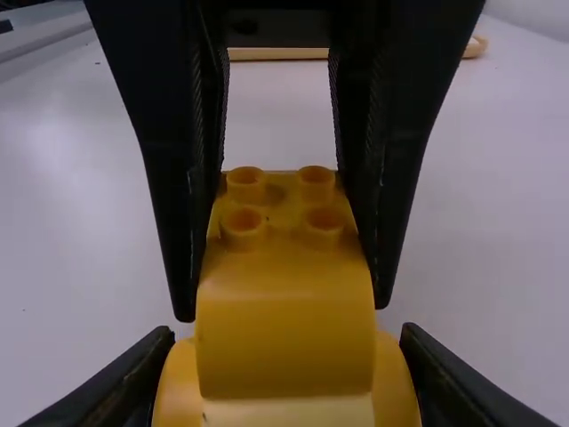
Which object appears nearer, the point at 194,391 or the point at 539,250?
the point at 194,391

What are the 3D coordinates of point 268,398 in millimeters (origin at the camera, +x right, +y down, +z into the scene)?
(-3, 36, 68)

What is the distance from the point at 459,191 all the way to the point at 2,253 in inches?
8.85

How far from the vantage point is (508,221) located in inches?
6.47

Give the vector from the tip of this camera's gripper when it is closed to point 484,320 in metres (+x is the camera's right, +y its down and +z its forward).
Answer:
(0.070, 0.002, 0.028)

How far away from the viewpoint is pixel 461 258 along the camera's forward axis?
0.481ft

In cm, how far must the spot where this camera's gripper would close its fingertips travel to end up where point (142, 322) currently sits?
6.1

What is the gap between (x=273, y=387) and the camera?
2.65 inches

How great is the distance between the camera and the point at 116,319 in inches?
5.01

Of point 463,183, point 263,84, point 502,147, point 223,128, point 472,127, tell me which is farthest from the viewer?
point 263,84

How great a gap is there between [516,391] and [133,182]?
198 millimetres

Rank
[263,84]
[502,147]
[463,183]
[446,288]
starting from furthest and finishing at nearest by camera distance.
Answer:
[263,84], [502,147], [463,183], [446,288]

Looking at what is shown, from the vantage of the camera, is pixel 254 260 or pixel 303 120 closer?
pixel 254 260

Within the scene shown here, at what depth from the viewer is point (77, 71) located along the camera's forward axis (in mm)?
392

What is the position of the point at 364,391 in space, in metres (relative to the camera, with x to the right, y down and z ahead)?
(0.016, 0.035, 0.069)

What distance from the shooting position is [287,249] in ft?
0.237

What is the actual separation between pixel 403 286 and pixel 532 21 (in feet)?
2.075

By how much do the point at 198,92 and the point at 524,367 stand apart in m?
0.123

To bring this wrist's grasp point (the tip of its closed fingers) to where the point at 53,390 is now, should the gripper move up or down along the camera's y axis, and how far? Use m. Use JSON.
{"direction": "down", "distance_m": 0.019}

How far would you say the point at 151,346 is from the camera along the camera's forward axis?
0.080m

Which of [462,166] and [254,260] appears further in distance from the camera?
[462,166]

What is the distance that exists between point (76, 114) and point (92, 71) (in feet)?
0.447

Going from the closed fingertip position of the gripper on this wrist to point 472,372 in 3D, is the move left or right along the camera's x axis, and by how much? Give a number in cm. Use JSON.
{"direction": "right", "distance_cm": 3.5}

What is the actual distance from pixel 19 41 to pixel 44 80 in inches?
3.11

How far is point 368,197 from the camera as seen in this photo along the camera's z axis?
0.217 ft

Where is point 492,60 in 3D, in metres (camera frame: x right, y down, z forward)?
(0.230, -0.174, 0.383)

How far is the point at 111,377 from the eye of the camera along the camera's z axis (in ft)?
0.216
